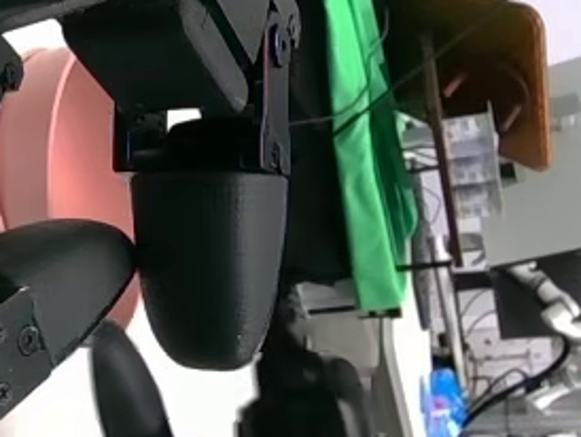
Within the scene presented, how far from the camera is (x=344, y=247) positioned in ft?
3.75

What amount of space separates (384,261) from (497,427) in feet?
7.48

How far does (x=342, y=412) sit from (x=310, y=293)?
3.286 feet

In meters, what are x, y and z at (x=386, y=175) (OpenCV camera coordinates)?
(0.126, -0.059, 1.151)

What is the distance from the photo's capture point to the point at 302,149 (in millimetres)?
1058

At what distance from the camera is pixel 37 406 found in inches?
15.01

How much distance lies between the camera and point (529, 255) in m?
1.61

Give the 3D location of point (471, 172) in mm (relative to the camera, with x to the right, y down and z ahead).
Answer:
(234, -61, 1139)

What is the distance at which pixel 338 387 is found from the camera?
9.20 inches

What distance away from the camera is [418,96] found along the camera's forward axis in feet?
3.97

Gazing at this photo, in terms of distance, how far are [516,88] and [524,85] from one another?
15mm

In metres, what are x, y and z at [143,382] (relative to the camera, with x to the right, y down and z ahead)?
(-0.042, 0.046, 0.236)

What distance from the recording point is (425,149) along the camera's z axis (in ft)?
4.41

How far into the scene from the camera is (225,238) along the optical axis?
5.26 inches

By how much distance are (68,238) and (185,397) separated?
47.5cm

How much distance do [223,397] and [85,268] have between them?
0.56 metres

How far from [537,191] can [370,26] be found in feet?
2.19

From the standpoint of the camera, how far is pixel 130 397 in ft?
0.76
